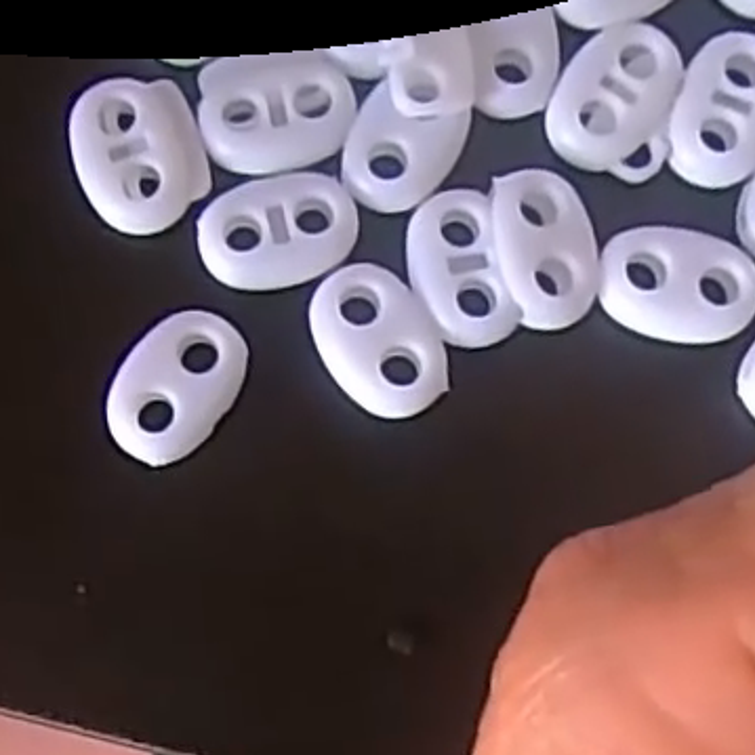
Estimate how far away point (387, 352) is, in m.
0.175
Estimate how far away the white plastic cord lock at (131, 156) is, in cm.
18.2
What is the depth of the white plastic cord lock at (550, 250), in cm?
17.8
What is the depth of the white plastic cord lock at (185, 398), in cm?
17.7
